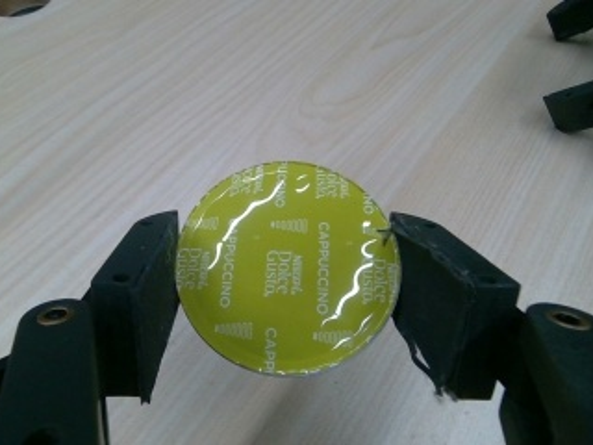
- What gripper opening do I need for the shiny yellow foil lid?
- 4.7 centimeters.
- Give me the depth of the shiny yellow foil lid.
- 8.3 centimeters.
